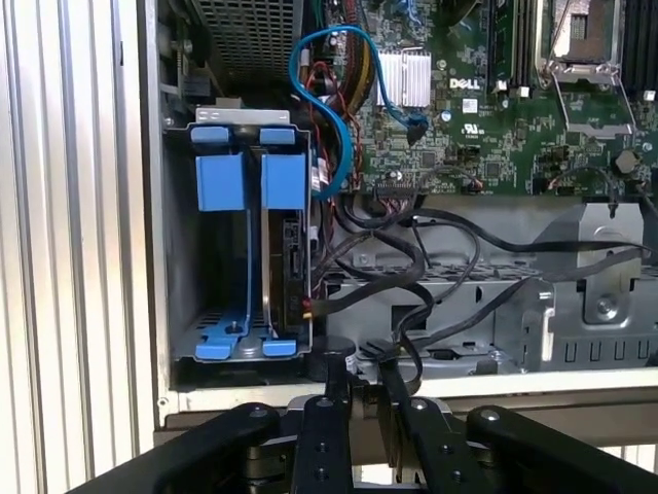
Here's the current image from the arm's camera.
Operator: What distance separates the disk @ (289, 258) from the camera? Report lengths in mm. Roughly is fine. Number only.
Robot: 208
Operator: How far away from the viewer does pixel (444, 294) sit? Report lengths in mm. Roughly is fine. Number only.
Robot: 270
Operator: How far back from the lens is pixel (539, 201)? Report lengths in mm. Roughly is fine. Number only.
Robot: 372
Operator: Estimate the distance from the camera to pixel (589, 377). Report lengths in mm. Roughly is fine. Number only.
Robot: 213
